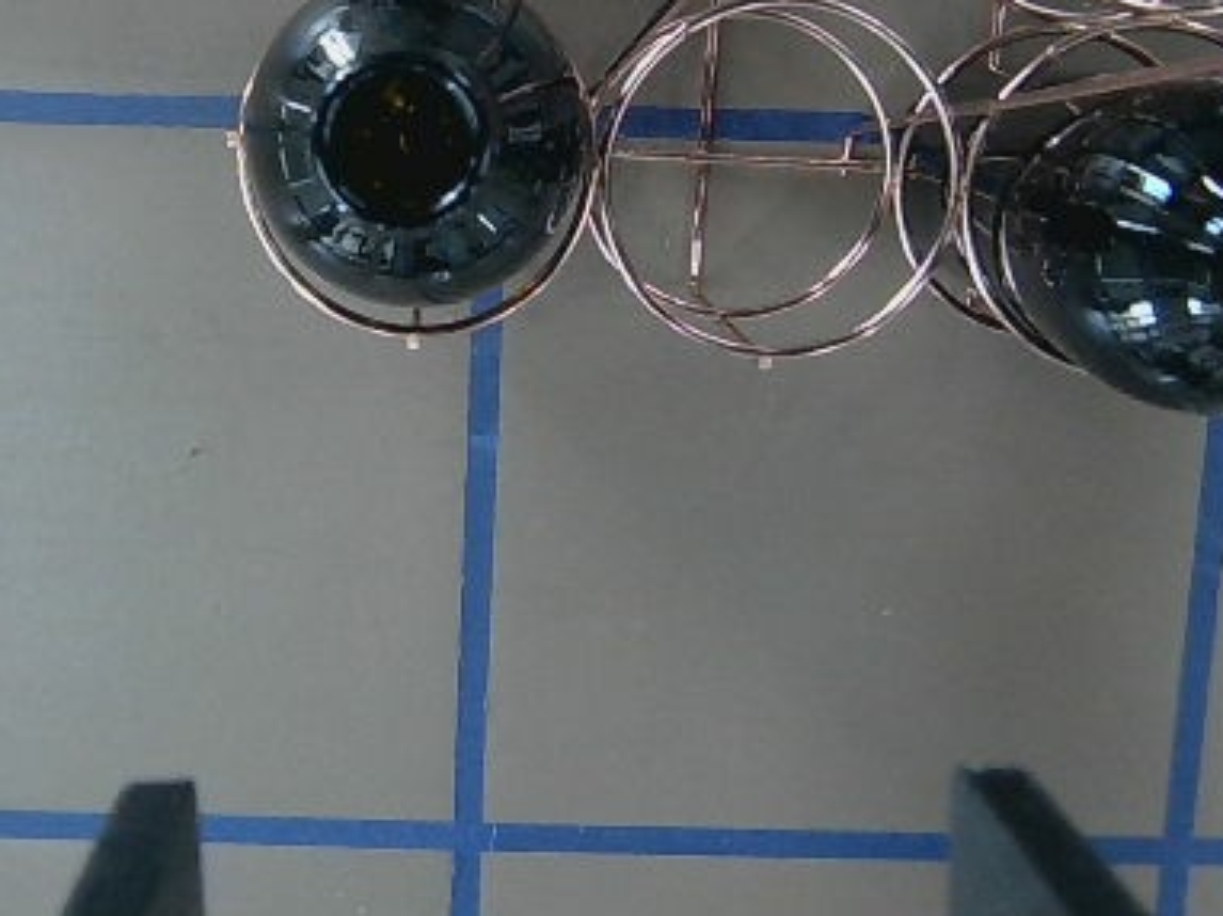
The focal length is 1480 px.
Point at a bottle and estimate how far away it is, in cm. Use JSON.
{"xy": [411, 123], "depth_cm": 20.9}
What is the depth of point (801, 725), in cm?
48.9
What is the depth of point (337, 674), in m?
0.49
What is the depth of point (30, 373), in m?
0.47
